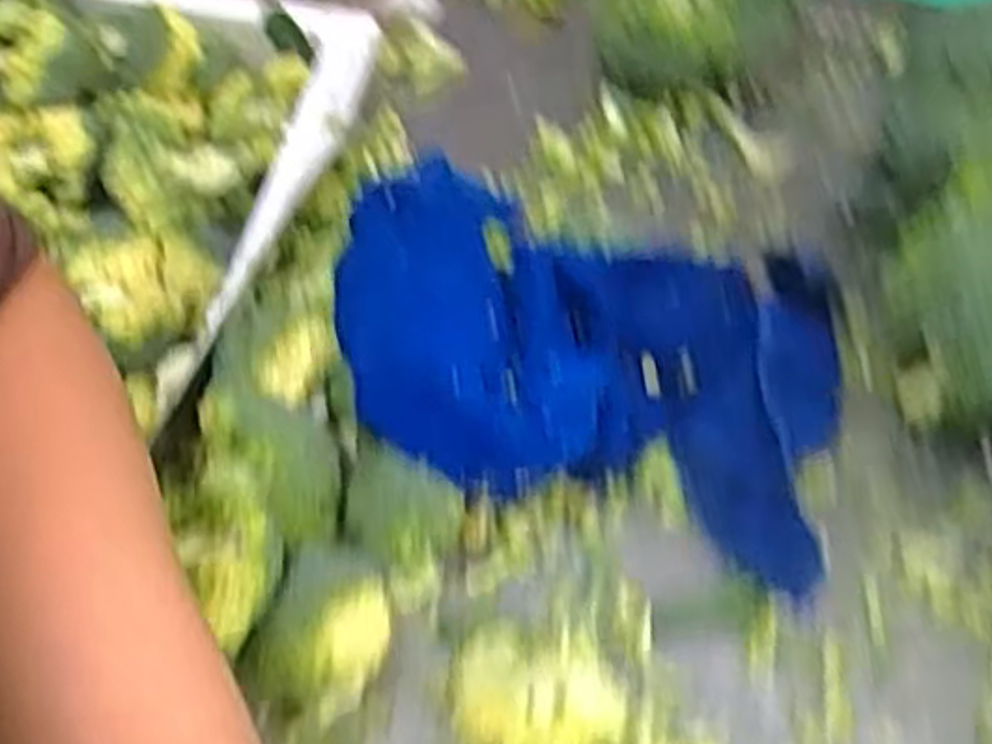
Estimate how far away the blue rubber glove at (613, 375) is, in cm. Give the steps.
Edge pixels: (332, 287), (838, 432)
Real size ≈ 23.8 cm
Size in pixels = √((838 - 332)² + (432 - 287)²) = 526 px
Focal length ≈ 1170 px
Depth = focal length · real size / size in pixels = 1170 · 23.8 / 526 = 52.9 cm
